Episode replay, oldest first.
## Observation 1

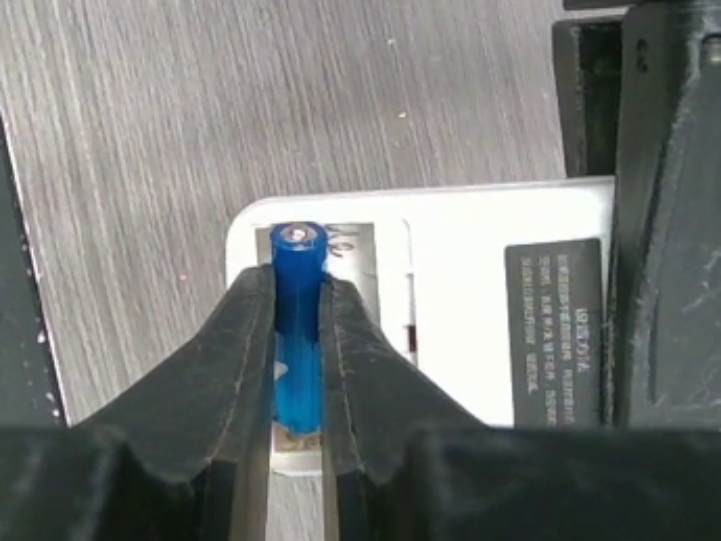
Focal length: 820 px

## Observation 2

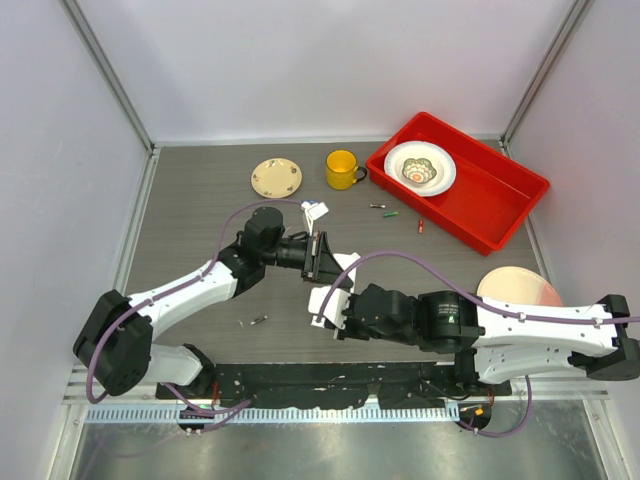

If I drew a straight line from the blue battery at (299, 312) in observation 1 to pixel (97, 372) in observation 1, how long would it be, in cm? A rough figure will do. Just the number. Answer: 22
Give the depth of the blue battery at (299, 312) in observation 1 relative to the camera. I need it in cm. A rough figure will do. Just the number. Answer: 14
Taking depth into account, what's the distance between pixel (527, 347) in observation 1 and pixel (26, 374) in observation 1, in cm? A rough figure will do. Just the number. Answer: 24
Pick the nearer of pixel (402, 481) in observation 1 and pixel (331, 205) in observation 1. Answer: pixel (402, 481) in observation 1
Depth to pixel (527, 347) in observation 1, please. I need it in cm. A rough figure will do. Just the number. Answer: 15
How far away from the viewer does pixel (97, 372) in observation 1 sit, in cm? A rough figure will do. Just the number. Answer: 33
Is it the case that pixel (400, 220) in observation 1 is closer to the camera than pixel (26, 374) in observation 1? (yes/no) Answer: Yes.
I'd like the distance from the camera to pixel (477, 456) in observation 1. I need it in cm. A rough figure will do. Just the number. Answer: 3
